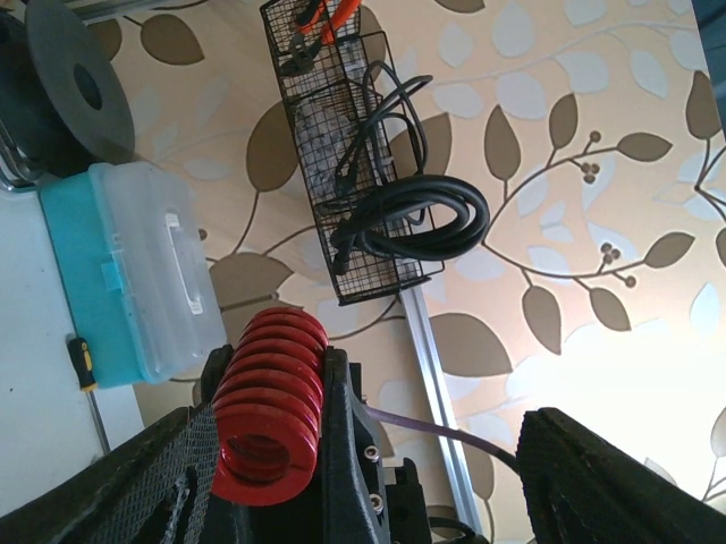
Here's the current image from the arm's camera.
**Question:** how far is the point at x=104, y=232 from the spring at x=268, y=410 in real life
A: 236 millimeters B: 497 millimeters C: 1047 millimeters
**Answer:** B

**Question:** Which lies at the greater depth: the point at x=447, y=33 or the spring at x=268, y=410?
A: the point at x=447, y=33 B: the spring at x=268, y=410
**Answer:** A

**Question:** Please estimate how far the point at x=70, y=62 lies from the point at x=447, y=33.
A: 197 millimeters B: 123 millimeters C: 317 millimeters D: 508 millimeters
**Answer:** D

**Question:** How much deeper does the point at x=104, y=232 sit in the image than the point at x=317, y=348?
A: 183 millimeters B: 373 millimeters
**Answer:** B

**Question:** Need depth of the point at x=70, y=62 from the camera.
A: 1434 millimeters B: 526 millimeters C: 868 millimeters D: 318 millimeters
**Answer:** B

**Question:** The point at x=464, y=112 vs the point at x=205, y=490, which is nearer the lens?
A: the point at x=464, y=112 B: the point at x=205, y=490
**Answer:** B

